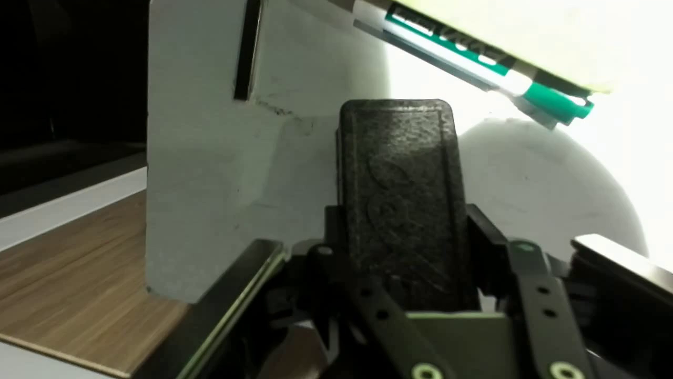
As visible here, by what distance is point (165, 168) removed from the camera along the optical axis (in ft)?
0.850

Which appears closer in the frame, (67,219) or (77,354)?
(77,354)

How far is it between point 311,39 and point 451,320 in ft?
0.567

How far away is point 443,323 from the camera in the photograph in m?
0.094

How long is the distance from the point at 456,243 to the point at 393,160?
4.2cm

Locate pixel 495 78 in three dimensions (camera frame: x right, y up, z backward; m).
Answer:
(0.073, 0.051, -0.176)

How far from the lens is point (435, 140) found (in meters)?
0.166

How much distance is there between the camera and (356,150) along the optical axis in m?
0.164

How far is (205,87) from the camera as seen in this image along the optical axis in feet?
0.792

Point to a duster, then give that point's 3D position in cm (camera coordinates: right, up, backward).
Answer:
[402,163], at (2.8, 1.1, -16.3)

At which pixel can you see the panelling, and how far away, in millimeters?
(90, 289), 557 millimeters

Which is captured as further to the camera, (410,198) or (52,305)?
(52,305)

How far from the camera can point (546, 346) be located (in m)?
0.076

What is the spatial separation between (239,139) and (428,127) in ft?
0.403

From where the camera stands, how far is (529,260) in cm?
11.8

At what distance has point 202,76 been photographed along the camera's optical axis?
0.241 meters

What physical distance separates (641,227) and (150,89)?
0.292 meters

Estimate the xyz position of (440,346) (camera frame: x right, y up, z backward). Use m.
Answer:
(0.023, -0.035, -0.086)

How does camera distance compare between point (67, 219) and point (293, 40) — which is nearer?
point (293, 40)
